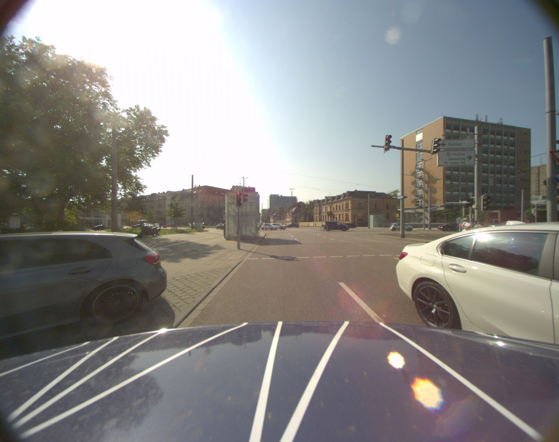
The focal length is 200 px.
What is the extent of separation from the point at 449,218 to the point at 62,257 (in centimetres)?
8768

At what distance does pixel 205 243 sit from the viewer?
51.6 feet

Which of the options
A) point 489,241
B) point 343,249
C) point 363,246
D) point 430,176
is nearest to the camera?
point 489,241

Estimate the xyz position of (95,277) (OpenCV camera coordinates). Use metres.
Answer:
(-2.66, 0.78, 2.82)

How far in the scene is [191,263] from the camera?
8.21 meters

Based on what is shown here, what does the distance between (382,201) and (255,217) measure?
71.9 meters

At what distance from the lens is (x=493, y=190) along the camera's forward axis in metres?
73.5

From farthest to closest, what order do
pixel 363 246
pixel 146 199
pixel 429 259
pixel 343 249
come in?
pixel 146 199 → pixel 363 246 → pixel 343 249 → pixel 429 259

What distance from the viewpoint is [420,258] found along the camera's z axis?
10.8 feet

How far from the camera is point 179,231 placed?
27420 mm

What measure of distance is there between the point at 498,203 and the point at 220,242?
106 meters

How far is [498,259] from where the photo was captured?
7.33 ft

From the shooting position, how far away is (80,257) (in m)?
2.86

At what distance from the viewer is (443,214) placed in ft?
221

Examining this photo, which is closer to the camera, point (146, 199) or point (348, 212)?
point (146, 199)

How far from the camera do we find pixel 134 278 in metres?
3.13

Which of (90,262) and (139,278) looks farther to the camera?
(139,278)

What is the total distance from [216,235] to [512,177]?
367ft

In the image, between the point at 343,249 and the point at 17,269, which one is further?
the point at 343,249

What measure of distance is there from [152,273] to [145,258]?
40 cm

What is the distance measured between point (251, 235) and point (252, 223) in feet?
10.1

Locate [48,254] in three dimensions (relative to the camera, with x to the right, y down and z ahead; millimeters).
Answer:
(-3108, 426, 2628)

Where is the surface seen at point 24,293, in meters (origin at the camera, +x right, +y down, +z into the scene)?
(-3.09, 0.85, 2.37)
